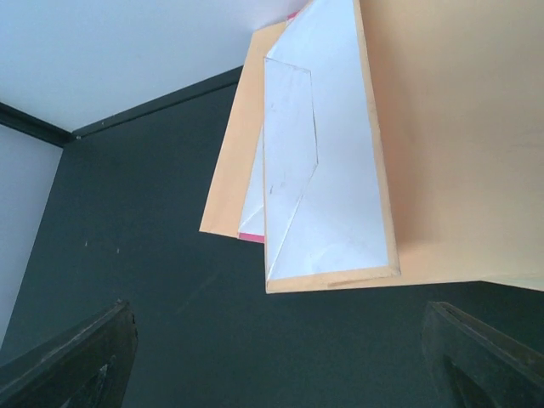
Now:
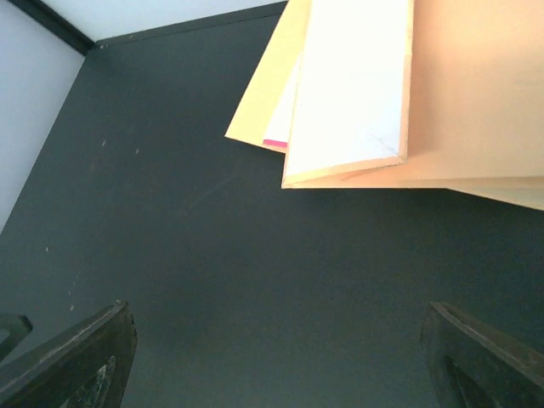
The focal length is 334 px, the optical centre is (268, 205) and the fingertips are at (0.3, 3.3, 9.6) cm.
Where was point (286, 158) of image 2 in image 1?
[266, 260]
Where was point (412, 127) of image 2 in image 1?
[399, 224]
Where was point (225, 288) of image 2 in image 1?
out of view
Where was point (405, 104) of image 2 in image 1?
[386, 204]
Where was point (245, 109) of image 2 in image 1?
[215, 199]
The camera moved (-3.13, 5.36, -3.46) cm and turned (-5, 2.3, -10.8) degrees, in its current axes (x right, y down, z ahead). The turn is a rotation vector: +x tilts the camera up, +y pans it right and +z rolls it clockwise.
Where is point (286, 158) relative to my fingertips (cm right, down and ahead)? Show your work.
Same point in image 1: (266, 260)
Lens distortion: small
Corrected for the turn = (266, 260) rotated by (5, -2.3, 10.8) degrees = (245, 228)
Disparity in y = 228 - 158 = 70 px
Pixels from centre = 228 - 205 = 23 px
Depth = (focal length * move down - pixels from centre * move ahead) / disparity = (334 * 5.36 - 23 * (-3.46)) / 70 = (1790.24 - (-79.58)) / 70 = 1869.82 / 70 = 26.7 cm
Right of the camera = (x - centre x) * depth / focal length = (286 - 268) * 26.7 / 334 = 1.4 cm
Down from the camera = (y - centre y) * depth / focal length = (158 - 205) * 26.7 / 334 = -3.8 cm
Offset = (right, down, depth) - fingertips = (1.4, -3.8, 26.7) - (0.3, 3.3, 9.6) = (1.1, -7.1, 17.1) cm
If I closed now, would that point be between the fingertips? no
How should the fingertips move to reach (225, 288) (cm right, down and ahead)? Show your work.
Same point in image 1: out of view, so can't triangulate
Depth: about 29.3 cm
Right of the camera = (x - centre x) * depth / focal length = (225 - 268) * 29.3 / 334 = -3.8 cm
Down from the camera = (y - centre y) * depth / focal length = (288 - 205) * 29.3 / 334 = 7.3 cm
Offset = (right, down, depth) - fingertips = (-3.8, 7.3, 29.3) - (0.3, 3.3, 9.6) = (-4.1, 4.0, 19.7) cm
If I closed now, would that point be between the fingertips? no
